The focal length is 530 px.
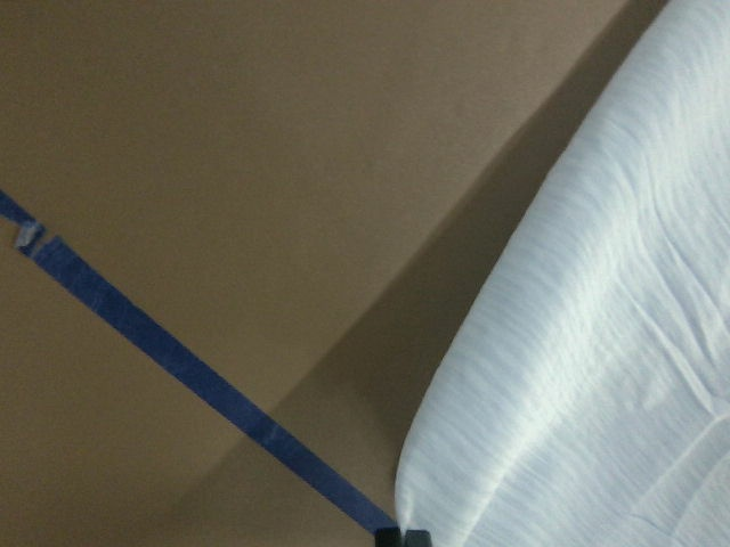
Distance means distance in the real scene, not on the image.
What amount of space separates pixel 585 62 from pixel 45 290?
0.200m

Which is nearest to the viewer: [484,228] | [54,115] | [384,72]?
[54,115]

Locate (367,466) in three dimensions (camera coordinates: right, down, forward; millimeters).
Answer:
(1, 72, 201)

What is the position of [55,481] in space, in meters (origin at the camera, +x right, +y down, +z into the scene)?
(-0.099, 0.065, 0.168)

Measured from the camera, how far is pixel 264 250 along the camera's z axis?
0.574 feet

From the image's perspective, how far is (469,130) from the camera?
18.9cm

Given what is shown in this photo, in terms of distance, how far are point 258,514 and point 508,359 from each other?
10.6 centimetres

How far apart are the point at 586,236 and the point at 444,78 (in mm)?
79

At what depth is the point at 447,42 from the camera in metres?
0.181

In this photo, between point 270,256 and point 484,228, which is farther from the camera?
point 484,228

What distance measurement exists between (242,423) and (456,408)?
75mm

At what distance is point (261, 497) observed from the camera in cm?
19.0

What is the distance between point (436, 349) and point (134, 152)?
0.403ft

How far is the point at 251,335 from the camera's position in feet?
0.586

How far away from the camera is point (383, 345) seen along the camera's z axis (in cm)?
19.3

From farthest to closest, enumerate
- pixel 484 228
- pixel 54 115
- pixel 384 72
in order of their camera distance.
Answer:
1. pixel 484 228
2. pixel 384 72
3. pixel 54 115

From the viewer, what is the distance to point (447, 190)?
19.0 centimetres

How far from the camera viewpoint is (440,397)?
0.187 m

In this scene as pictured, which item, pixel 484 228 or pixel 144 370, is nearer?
pixel 144 370

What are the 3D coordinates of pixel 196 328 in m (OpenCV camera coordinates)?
(-0.055, 0.017, 0.173)

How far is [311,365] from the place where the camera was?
0.187 m

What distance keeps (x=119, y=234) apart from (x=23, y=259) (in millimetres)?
27

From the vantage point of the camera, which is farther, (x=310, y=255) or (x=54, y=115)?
(x=310, y=255)
